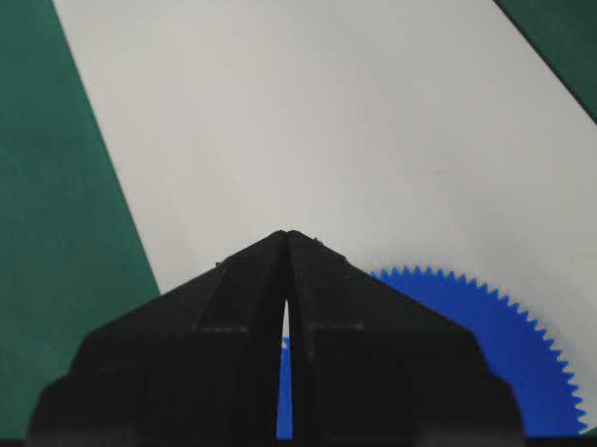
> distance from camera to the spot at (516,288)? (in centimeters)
27.1 cm
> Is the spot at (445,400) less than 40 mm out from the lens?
no
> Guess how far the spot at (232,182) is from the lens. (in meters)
0.310 m
